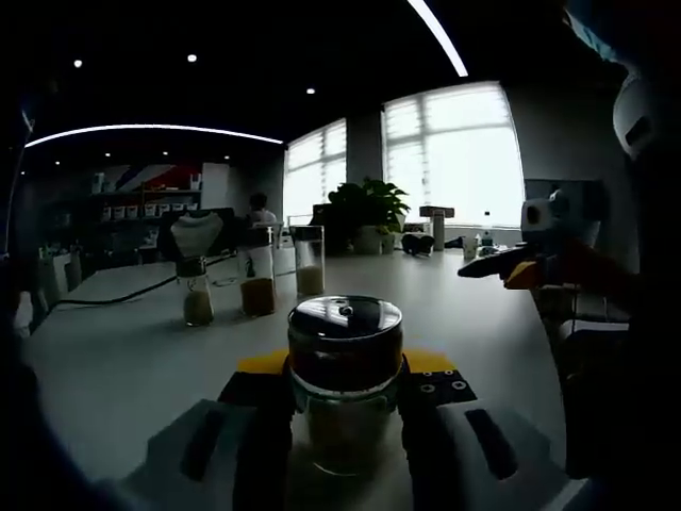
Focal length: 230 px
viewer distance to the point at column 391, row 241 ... 1020 millimeters
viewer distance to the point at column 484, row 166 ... 1947 millimeters
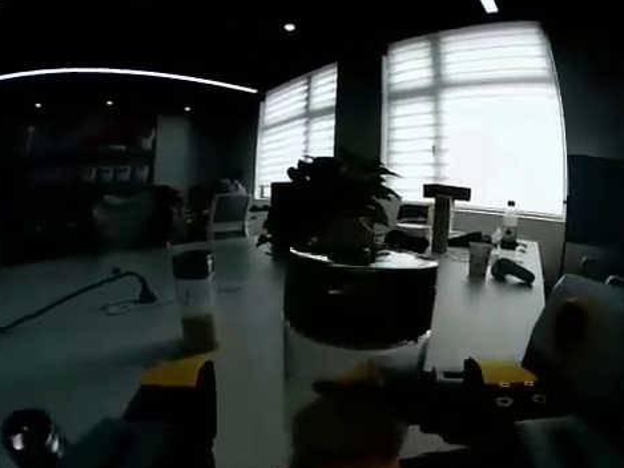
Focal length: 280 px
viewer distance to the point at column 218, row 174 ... 5162 millimeters
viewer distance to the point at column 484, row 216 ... 1918 millimeters
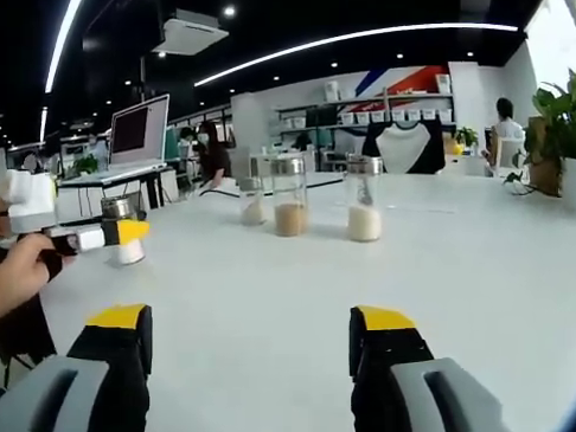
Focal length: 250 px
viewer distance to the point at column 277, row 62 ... 4748 millimeters
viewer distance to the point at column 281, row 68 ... 5090 millimeters
